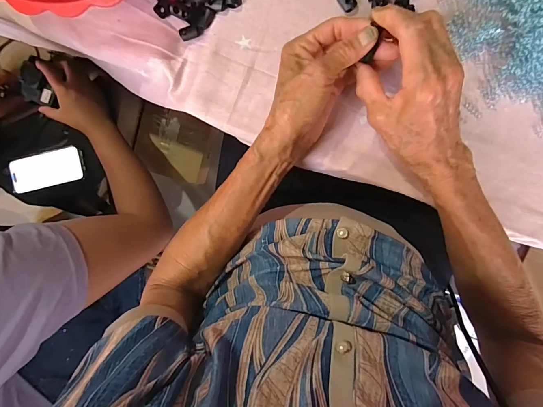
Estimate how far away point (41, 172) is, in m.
0.638
